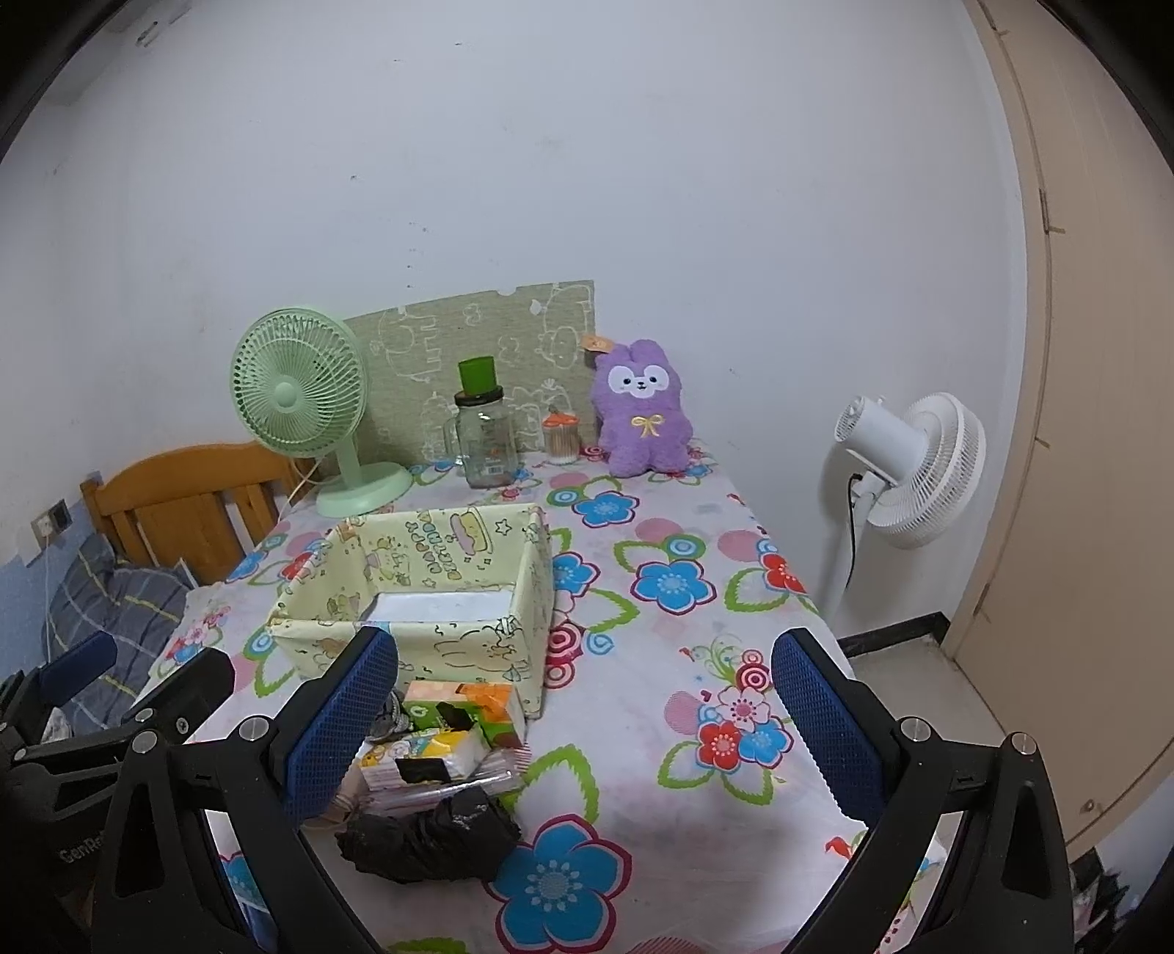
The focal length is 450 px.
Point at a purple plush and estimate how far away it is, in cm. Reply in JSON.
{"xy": [646, 428], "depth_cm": 63.0}
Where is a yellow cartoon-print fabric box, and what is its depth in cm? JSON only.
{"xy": [470, 548], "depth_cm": 39.8}
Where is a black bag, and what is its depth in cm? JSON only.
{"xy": [467, 836], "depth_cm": 18.6}
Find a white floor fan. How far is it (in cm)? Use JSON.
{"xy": [923, 459], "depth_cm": 59.0}
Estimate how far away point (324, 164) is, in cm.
52.2
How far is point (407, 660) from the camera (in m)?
0.271
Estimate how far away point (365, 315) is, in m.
0.663
